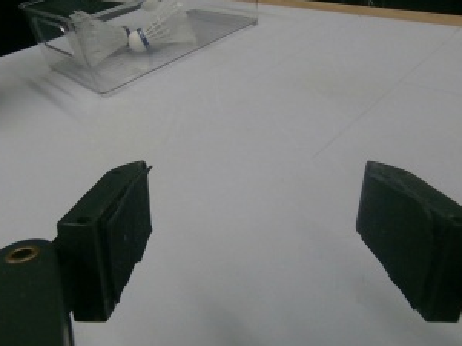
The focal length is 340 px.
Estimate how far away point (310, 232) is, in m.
0.184
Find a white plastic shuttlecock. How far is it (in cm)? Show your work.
Pixel: (103, 37)
Endpoints: (87, 60), (102, 21)
Size in the image = √((102 − 87)² + (60 − 21)²) = 42 px
Real size ≈ 3.9 cm
Depth = focal length × real size ÷ size in the image = 340 × 3.9 ÷ 42 = 31.6 cm
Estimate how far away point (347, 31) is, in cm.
39.4
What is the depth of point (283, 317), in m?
0.150
